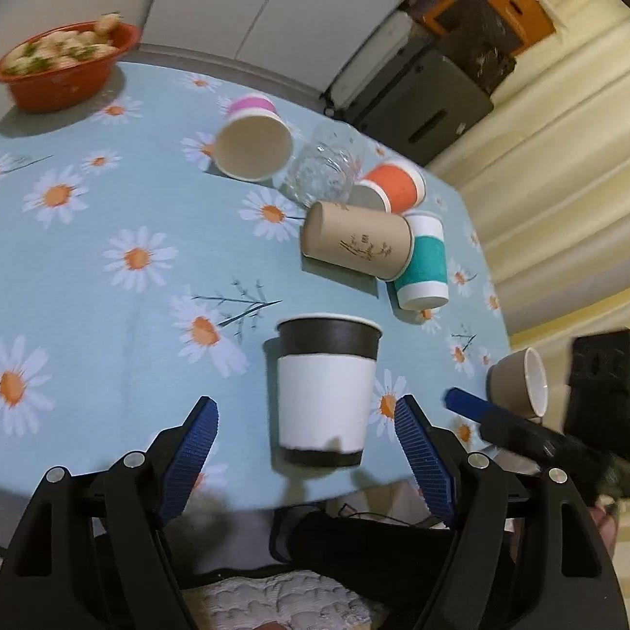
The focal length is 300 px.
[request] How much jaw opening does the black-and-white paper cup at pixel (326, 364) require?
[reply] 58 mm
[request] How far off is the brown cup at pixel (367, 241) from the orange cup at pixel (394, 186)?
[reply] 105 mm
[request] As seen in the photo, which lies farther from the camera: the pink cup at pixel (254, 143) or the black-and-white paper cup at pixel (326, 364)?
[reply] the pink cup
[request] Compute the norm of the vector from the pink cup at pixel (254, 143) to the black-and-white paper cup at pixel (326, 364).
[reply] 203 mm
